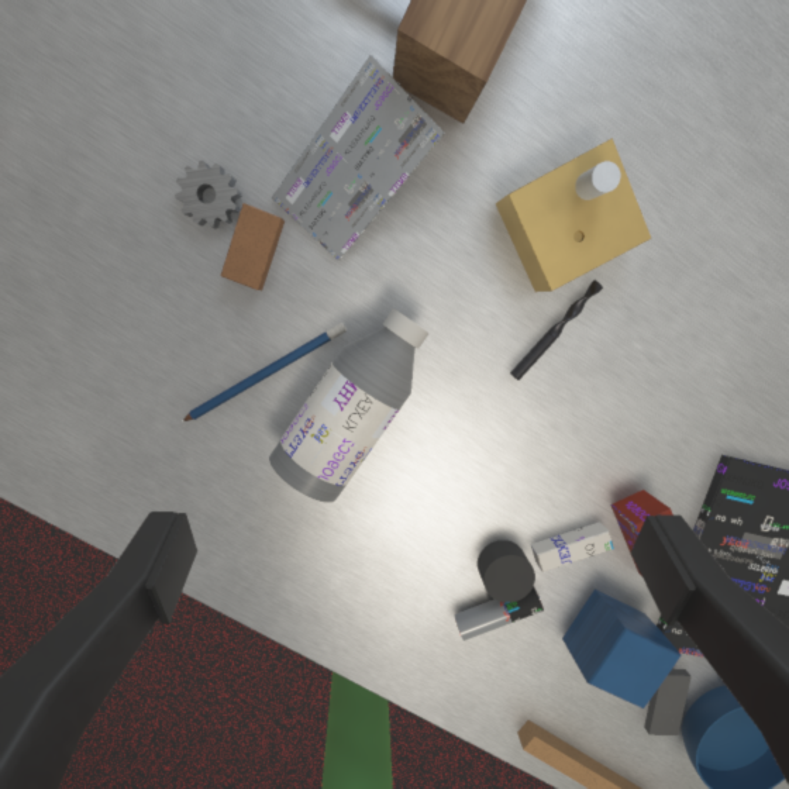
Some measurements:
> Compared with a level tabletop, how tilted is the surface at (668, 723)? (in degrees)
~0°
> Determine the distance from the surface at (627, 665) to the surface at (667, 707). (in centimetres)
~11.6 cm
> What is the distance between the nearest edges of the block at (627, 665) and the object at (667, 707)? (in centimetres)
~4.1 cm
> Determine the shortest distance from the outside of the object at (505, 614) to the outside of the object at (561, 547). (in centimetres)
~1.7 cm
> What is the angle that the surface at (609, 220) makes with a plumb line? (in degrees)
~90°
